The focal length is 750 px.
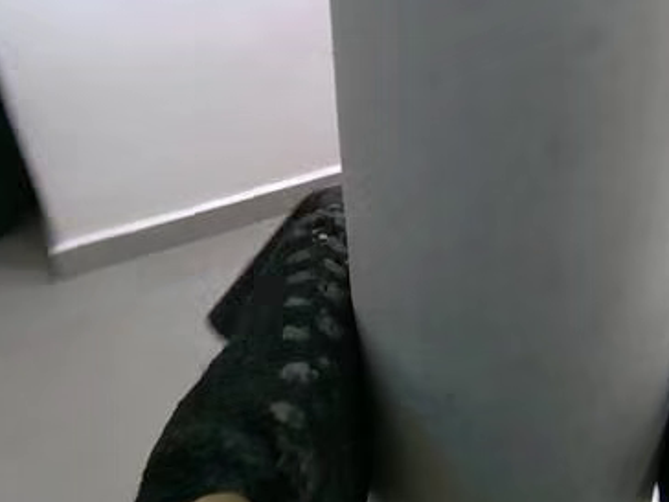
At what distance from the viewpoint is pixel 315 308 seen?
70 mm

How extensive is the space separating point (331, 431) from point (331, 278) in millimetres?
15

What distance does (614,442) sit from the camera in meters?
0.064

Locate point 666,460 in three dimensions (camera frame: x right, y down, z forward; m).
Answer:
(0.033, 0.021, 0.073)

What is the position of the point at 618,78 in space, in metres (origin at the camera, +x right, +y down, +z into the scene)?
(0.020, -0.012, 0.049)

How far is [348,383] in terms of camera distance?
0.069 metres

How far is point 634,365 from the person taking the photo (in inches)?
2.34

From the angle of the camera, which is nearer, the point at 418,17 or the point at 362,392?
the point at 418,17

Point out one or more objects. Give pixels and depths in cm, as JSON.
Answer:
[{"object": "white leg", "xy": [548, 113], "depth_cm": 5.0}]

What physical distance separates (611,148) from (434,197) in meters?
0.013

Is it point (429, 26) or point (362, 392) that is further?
point (362, 392)

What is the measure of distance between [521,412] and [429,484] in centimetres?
1.4

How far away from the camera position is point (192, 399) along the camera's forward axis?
0.063 m

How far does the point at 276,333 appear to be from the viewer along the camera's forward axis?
2.65 inches

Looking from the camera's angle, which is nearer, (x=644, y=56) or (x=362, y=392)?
(x=644, y=56)

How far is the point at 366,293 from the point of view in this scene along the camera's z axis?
0.214 feet

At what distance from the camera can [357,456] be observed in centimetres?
7.2
